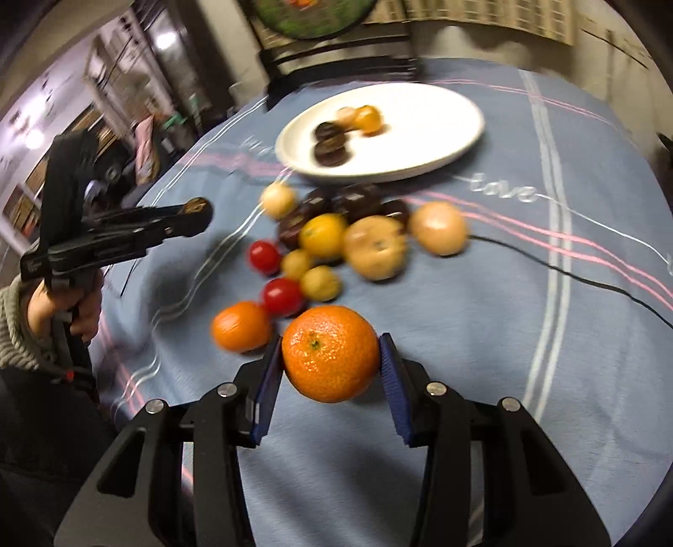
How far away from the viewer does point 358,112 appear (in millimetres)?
278

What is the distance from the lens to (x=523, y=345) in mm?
131

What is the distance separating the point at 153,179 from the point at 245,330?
7.002 feet

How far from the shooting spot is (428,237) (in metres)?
0.176

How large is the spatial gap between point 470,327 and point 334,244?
11.3cm

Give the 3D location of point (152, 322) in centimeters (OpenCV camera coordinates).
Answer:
(-20.8, 5.5, 24.0)

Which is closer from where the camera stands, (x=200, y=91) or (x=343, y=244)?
(x=343, y=244)

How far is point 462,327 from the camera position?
152 mm

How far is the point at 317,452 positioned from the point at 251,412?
0.101m

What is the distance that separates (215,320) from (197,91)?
1.800 metres

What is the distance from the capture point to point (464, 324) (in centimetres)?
15.3

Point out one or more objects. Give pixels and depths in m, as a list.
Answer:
- mandarin [330, 356]: 0.098 m
- white oval plate [420, 139]: 0.263 m

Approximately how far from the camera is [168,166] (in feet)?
5.471

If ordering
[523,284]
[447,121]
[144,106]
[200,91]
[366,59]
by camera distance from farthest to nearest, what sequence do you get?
[144,106]
[200,91]
[366,59]
[447,121]
[523,284]

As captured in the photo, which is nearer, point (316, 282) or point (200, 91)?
point (316, 282)

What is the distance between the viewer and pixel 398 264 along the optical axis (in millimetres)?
176

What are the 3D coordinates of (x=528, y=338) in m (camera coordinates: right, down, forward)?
(0.129, 0.042, 0.131)

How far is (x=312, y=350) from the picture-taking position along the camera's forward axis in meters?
0.100
